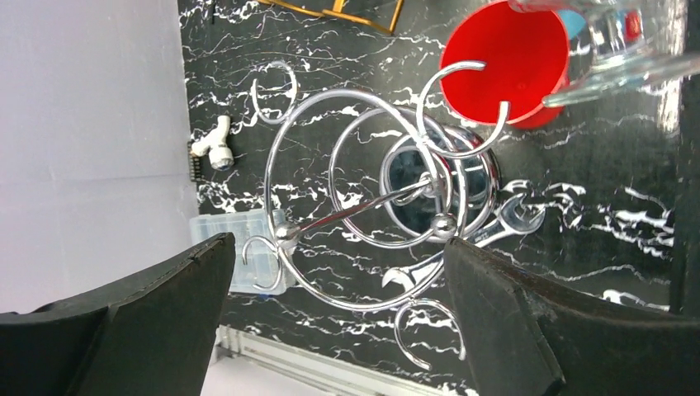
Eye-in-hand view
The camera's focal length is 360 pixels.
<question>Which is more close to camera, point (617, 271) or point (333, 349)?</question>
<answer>point (617, 271)</answer>
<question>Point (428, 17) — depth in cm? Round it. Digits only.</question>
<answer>42</answer>
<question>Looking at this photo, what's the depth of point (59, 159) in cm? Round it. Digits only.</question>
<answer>51</answer>
